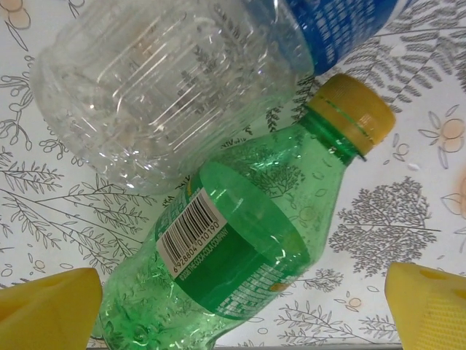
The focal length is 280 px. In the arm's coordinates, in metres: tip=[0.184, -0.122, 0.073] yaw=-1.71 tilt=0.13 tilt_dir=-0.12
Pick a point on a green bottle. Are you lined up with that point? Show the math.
Green bottle: pixel (233, 255)
Going straight down, the gripper lands at: (240, 274)
Offset right in the image ≈ -0.002 m
Offset up in the image ≈ 0.007 m
Image right, in the arm's axes = (cos(yaw), sin(yaw)) = (cos(-1.71), sin(-1.71)) = (-0.139, -0.990)
Image up, in the arm's axes = (-sin(yaw), cos(yaw)) = (0.990, -0.139)
Move = offset right × image right + offset up × image up = -0.002 × (-0.139, -0.990) + 0.007 × (0.990, -0.139) = (0.007, 0.001) m
Target = tip + move = (0.184, -0.122) + (0.007, 0.001) = (0.191, -0.121) m
Distance to move = √(0.007² + 0.001²) = 0.007 m
Lined up (within 0.02 m)? 0.007 < 0.02, so yes
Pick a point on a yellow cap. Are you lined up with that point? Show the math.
Yellow cap: pixel (354, 109)
Going straight down, the gripper lands at: (240, 274)
Offset right in the image ≈ 0.039 m
Offset up in the image ≈ 0.052 m
Image right, in the arm's axes = (cos(yaw), sin(yaw)) = (cos(-1.71), sin(-1.71)) = (-0.139, -0.990)
Image up, in the arm's axes = (-sin(yaw), cos(yaw)) = (0.990, -0.139)
Move = offset right × image right + offset up × image up = 0.039 × (-0.139, -0.990) + 0.052 × (0.990, -0.139) = (0.046, -0.046) m
Target = tip + move = (0.184, -0.122) + (0.046, -0.046) = (0.230, -0.168) m
Distance to move = √(0.046² + (-0.046)²) = 0.065 m
Lined up (within 0.02 m)? 0.065 ≥ 0.02, so no
